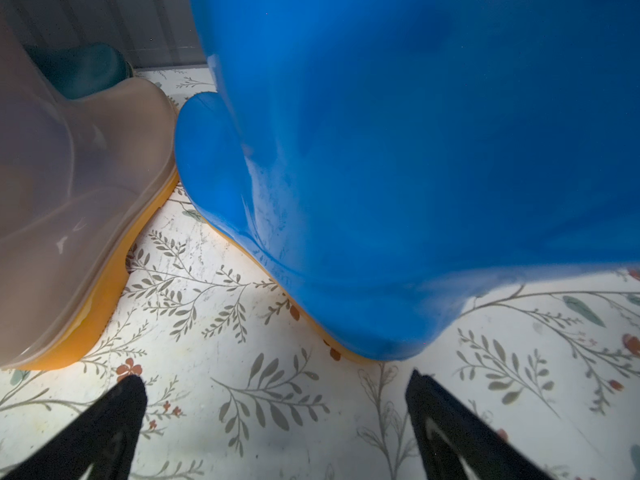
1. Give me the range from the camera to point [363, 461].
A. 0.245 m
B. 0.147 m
B. 0.147 m
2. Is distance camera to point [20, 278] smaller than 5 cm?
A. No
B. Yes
A. No
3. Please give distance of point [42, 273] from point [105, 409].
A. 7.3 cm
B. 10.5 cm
B. 10.5 cm
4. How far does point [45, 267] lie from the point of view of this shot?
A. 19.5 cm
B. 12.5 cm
B. 12.5 cm
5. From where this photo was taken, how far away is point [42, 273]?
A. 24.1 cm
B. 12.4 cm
B. 12.4 cm
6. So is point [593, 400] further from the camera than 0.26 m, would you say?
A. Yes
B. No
B. No
